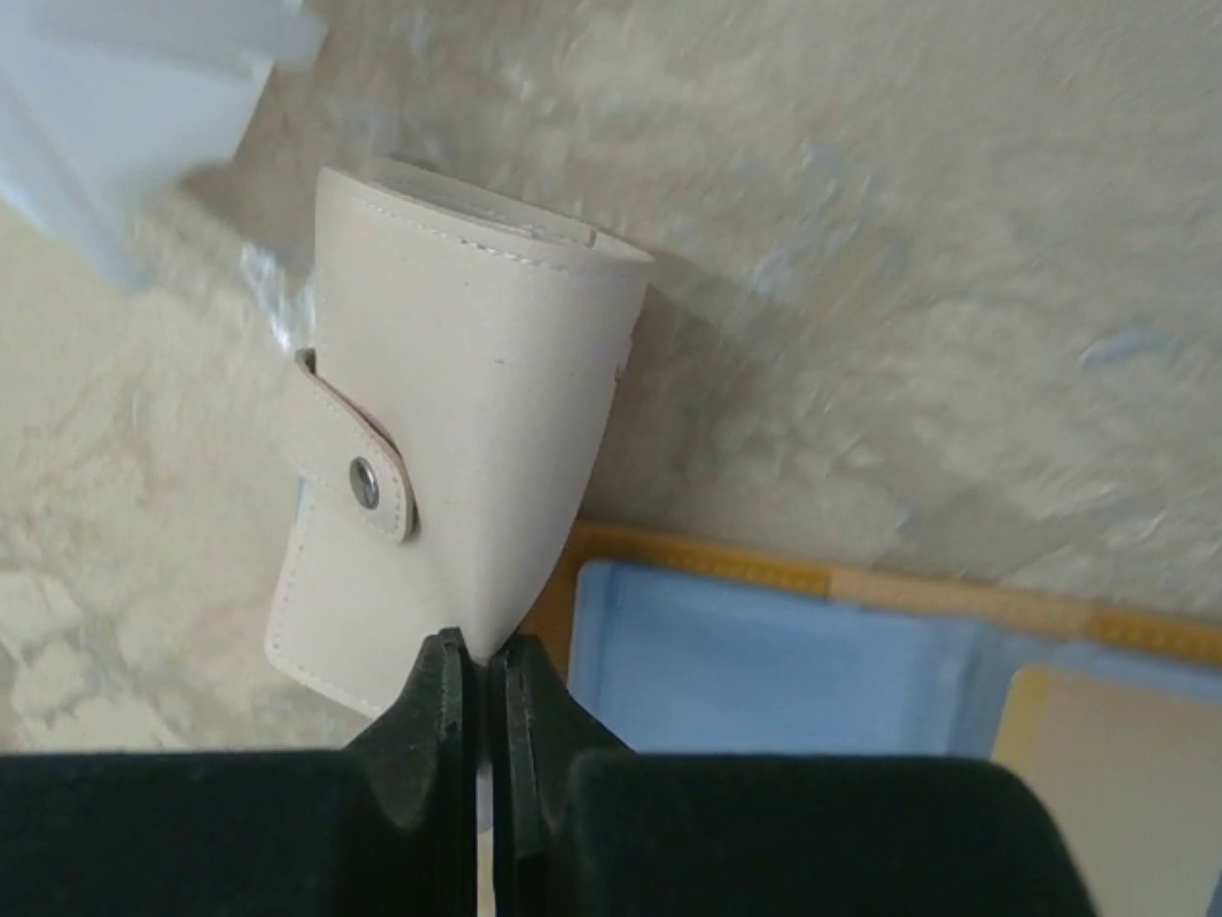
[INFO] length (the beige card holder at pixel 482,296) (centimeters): 10.4
